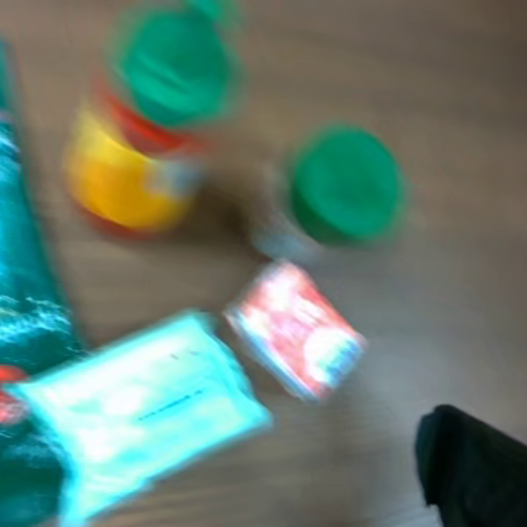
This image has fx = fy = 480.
The bottle at <164, 90> is the target. How far do I shift sideways and vertically to align, in mm? A rough figure will do.
left 13 mm / up 54 mm
how much further forward from fingertips to the bottle at <164, 90>
Use mm. A rough figure will do.
100 mm
Current distance from fingertips to the packet at <300, 338>, in mm? A rough figure will do.
210 mm
Which way to the pale tissue pack at <151, 403> from the tool tip, left or right?
left
Along the approach direction, how far is the pale tissue pack at <151, 403> past the fingertips, in mm? A rough figure will do.
133 mm
